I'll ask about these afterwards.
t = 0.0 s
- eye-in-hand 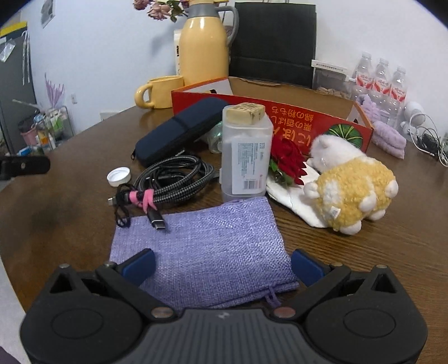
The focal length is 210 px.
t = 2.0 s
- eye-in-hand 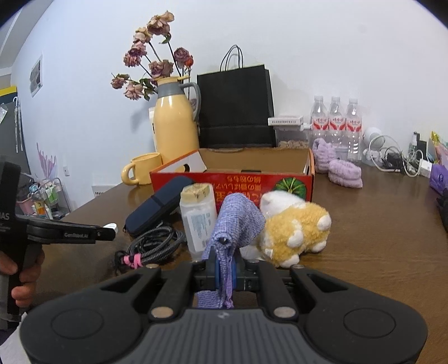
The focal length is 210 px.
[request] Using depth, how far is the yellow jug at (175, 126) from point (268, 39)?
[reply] The direct distance between the yellow jug at (175, 126) and point (268, 39) works out to 0.481 m.
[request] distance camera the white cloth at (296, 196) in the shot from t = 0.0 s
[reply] From the lens, the white cloth at (296, 196) in the shot from t = 0.0 s is about 0.191 m away.
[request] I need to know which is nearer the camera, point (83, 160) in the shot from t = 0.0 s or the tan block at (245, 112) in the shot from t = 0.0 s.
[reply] Comparing point (83, 160) in the shot from t = 0.0 s with the tan block at (245, 112) in the shot from t = 0.0 s, the nearer to the camera is the tan block at (245, 112) in the shot from t = 0.0 s.
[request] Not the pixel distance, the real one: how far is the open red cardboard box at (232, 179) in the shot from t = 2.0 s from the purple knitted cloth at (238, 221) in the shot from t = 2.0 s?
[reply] Taking depth into account, the open red cardboard box at (232, 179) in the shot from t = 2.0 s and the purple knitted cloth at (238, 221) in the shot from t = 2.0 s are 0.235 m apart.
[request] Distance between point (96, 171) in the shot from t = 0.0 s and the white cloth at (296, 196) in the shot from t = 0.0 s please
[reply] From point (96, 171) in the shot from t = 0.0 s to the white cloth at (296, 196) in the shot from t = 0.0 s it is 0.263 m.
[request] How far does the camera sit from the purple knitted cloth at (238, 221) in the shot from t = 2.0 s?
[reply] The purple knitted cloth at (238, 221) in the shot from t = 2.0 s sits 0.132 m from the camera.
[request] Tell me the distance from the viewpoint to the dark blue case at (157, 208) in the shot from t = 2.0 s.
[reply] The camera sees the dark blue case at (157, 208) in the shot from t = 2.0 s at a depth of 0.324 m.
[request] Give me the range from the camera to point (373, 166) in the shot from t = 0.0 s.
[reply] The camera is separated from point (373, 166) in the shot from t = 0.0 s by 0.161 m.
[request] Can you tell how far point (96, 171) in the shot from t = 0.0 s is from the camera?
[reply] Point (96, 171) in the shot from t = 0.0 s lies at roughly 0.257 m from the camera.
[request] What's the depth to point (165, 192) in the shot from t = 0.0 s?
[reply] Point (165, 192) in the shot from t = 0.0 s sits 0.187 m from the camera.
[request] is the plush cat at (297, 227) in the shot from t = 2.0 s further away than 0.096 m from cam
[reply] Yes
